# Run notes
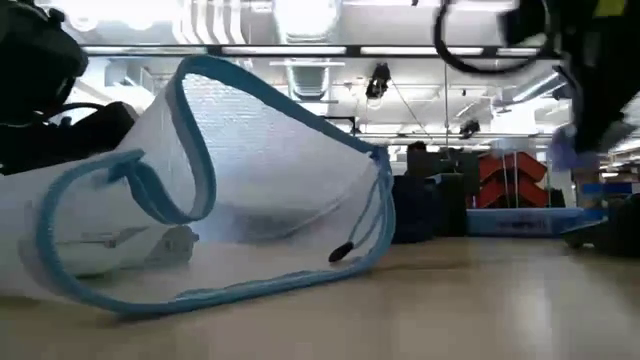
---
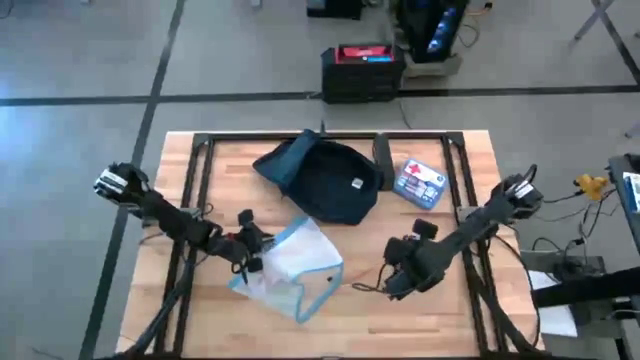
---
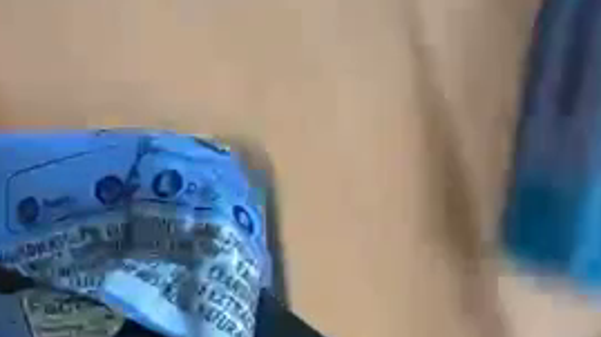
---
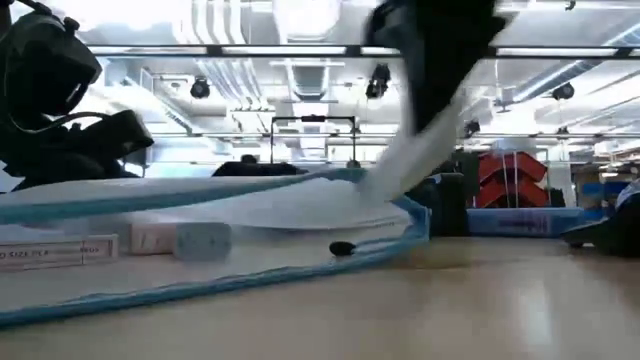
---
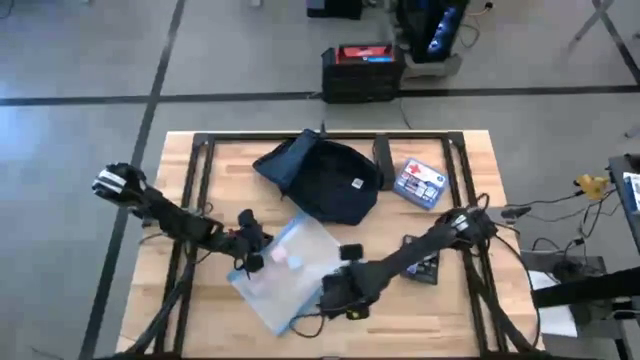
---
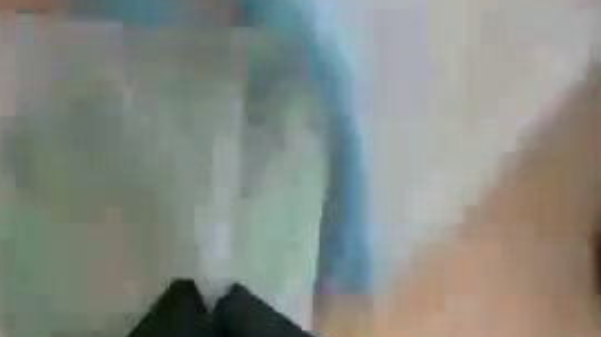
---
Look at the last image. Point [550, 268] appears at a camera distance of 11.0 inches.
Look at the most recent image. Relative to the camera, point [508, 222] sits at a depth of 10.4 inches.
